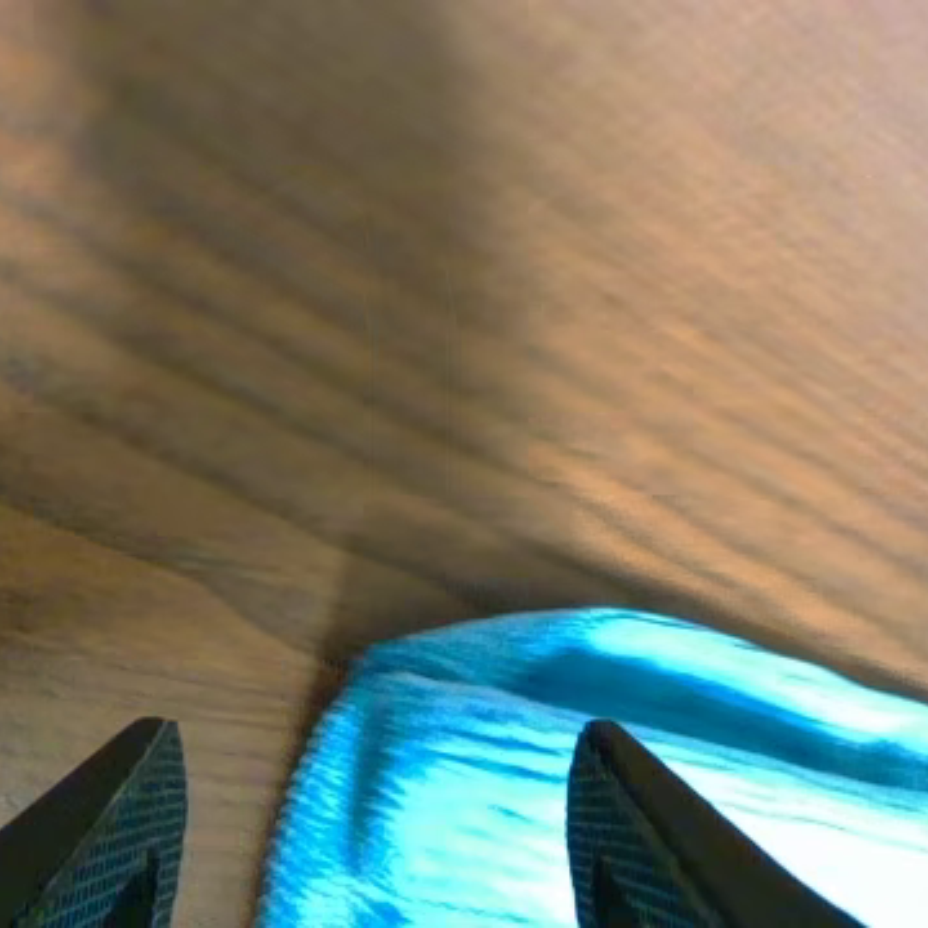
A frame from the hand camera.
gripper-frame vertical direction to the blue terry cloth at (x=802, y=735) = down
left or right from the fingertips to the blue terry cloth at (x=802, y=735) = right
